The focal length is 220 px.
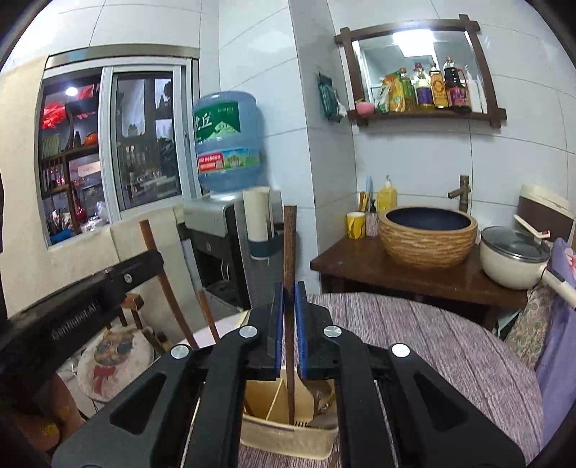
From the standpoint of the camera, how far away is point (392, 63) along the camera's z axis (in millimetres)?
724

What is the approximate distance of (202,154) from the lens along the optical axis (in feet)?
2.381

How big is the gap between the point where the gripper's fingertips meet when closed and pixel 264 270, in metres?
0.738

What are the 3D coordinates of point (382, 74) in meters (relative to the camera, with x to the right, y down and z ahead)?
(0.443, -0.746, 0.780)

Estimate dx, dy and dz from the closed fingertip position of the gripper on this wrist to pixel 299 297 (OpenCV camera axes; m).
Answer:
(0.004, -0.006, -0.028)

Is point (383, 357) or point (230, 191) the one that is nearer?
point (383, 357)

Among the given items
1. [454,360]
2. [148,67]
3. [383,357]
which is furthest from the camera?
[148,67]

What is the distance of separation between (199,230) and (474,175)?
3.843ft

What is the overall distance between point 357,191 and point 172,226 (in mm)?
884

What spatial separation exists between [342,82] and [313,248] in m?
0.807

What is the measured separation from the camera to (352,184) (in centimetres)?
102.0

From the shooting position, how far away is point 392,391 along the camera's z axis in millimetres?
53

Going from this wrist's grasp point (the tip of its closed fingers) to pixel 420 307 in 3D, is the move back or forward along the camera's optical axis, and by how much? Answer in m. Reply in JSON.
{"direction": "forward", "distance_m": 0.321}

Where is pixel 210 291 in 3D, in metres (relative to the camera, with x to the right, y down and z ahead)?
(-0.360, 0.266, 0.949)

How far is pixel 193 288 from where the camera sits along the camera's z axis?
96.3cm

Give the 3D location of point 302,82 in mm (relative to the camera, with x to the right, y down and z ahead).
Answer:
(48, -538, 664)

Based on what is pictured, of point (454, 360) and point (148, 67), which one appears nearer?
point (454, 360)

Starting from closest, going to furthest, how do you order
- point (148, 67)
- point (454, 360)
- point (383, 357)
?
point (383, 357), point (454, 360), point (148, 67)

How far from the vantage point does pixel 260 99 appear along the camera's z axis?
2.605 feet

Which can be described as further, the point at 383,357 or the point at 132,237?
the point at 132,237

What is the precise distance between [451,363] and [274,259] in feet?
2.391

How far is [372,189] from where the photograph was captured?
101.1 cm

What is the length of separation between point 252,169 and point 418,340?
2.442 feet

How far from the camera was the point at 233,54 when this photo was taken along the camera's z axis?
2.622 ft

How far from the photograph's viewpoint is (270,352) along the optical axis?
0.068 metres

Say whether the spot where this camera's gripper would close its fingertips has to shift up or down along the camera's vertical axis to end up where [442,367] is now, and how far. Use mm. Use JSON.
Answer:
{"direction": "down", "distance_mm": 208}

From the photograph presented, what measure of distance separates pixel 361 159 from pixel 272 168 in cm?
45.7
